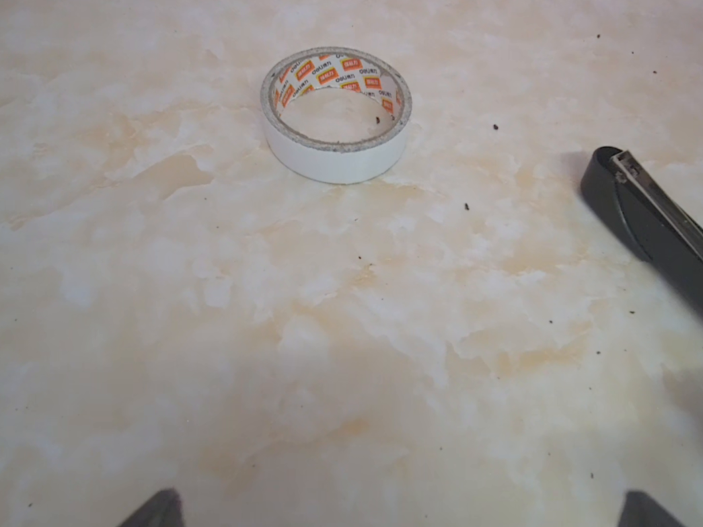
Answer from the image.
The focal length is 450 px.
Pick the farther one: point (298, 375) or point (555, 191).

When point (298, 375) and point (555, 191) are compared by camera distance, the farther is point (555, 191).

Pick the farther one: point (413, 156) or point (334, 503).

When point (413, 156) and point (334, 503) are compared by camera distance, the farther is point (413, 156).

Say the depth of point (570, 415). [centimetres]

The z-distance from the camera to point (570, 415) is 20.4 cm.

